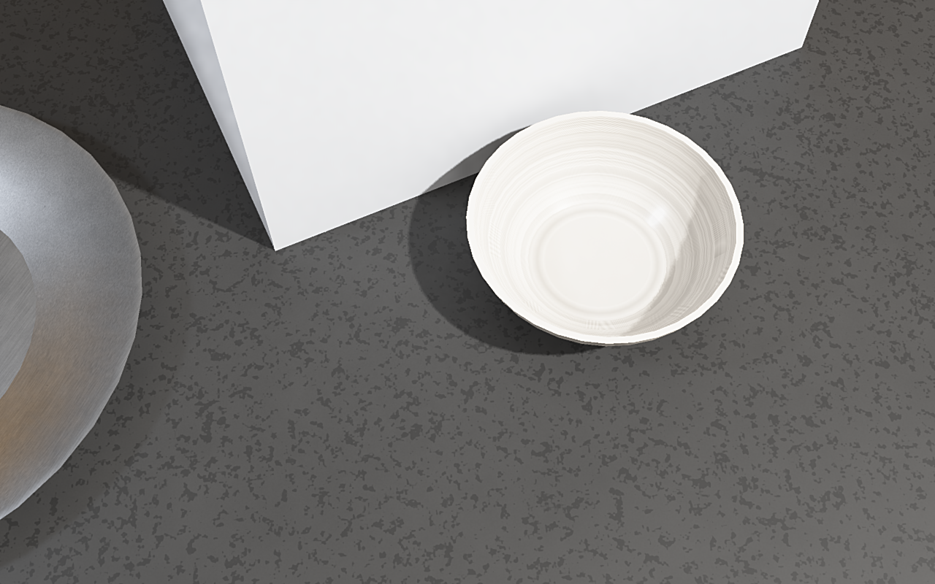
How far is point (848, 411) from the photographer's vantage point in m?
0.504

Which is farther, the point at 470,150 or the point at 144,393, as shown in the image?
the point at 470,150

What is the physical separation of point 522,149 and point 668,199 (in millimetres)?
75

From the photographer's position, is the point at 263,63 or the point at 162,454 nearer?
the point at 263,63

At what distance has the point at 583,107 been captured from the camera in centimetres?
56.3

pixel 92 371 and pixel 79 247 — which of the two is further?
pixel 79 247

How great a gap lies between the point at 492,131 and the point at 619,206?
0.236 feet

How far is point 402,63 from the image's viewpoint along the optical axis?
18.72 inches

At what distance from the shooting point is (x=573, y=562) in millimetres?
472

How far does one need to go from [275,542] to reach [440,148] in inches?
7.71

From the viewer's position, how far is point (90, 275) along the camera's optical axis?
0.526 m

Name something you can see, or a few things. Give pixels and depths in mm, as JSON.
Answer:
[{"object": "bowl", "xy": [605, 228], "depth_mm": 548}]

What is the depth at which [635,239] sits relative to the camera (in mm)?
544

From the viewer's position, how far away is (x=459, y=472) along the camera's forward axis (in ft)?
1.612

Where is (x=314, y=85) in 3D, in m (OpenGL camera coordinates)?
(-0.062, 0.084, -0.463)

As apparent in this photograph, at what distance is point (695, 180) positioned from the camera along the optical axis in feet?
1.745

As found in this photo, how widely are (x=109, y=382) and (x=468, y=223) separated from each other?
17.1cm

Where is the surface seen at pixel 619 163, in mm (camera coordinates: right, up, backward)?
(73, 62, -549)
